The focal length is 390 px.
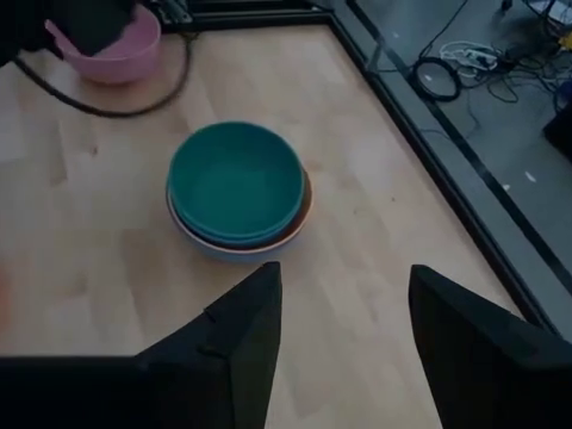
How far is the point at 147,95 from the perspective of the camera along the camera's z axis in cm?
60.9

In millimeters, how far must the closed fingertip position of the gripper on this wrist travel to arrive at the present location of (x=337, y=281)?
399

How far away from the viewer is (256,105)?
25.31 inches

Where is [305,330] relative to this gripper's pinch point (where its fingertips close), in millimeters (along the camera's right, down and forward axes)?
(8, 118, 349)

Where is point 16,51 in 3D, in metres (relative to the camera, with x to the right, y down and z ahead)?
(-0.237, -0.143, 0.349)

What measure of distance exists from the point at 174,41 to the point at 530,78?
2380 millimetres

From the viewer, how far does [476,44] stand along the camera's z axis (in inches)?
93.13

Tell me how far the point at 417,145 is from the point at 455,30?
2.239 metres

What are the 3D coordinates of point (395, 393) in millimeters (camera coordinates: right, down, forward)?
(125, 205, 435)

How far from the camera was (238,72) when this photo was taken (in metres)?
0.677

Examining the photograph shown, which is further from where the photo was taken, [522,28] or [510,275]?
[522,28]

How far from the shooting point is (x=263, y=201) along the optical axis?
0.468m

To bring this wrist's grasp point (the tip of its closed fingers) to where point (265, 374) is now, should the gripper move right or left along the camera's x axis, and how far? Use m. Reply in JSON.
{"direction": "left", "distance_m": 0.020}

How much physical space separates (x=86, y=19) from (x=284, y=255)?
32.4 cm

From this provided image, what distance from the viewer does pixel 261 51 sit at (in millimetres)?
719

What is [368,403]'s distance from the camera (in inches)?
16.76

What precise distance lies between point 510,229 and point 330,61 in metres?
1.291

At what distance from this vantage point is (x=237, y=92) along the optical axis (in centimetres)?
65.2

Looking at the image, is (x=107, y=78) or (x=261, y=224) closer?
(x=261, y=224)

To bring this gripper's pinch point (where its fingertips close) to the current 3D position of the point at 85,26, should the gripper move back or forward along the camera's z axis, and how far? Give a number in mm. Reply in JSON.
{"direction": "forward", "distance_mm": 226}

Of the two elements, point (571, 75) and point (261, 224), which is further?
point (571, 75)

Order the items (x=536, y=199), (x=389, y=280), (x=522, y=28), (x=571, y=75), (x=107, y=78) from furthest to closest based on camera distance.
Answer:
1. (x=522, y=28)
2. (x=571, y=75)
3. (x=536, y=199)
4. (x=107, y=78)
5. (x=389, y=280)

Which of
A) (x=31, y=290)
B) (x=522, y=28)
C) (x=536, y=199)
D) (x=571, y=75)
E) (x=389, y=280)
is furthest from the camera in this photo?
(x=522, y=28)

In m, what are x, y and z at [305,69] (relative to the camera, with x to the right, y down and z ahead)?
(0.037, -0.267, 0.715)

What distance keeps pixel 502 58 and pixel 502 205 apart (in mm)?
1113

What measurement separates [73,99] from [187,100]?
6.37 inches

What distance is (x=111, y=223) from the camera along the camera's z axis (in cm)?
48.6
